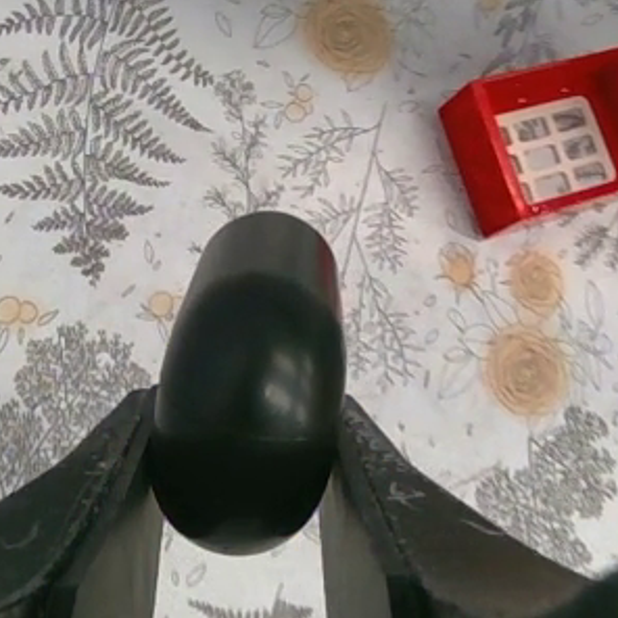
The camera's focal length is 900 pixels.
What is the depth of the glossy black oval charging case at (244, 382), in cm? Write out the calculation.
Real size ≈ 2.3 cm
Opposite edges: (160, 368), (342, 399)
Size in the image = √((342 - 160)² + (399 - 368)²) = 185 px
Distance = focal length · real size / size in the image = 900 · 2.3 / 185 = 11.2 cm
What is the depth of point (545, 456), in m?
0.392
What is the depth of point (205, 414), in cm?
10.7
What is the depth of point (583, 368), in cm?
40.5
